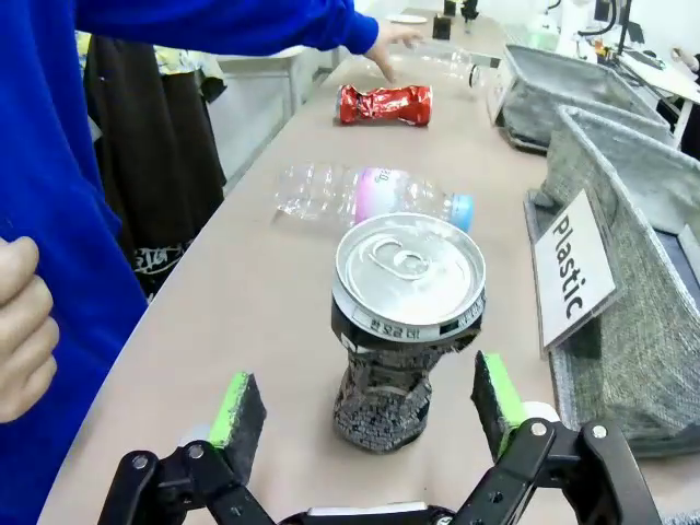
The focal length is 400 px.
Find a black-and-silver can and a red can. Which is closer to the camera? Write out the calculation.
Black-and-silver can: pixel (409, 284), depth ≈ 13.2 cm
Red can: pixel (409, 104), depth ≈ 48.0 cm
Compare the depths: 13.2 < 48.0
Closer to the camera: black-and-silver can
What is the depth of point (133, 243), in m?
0.706
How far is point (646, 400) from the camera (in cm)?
15.7
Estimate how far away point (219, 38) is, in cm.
38.5
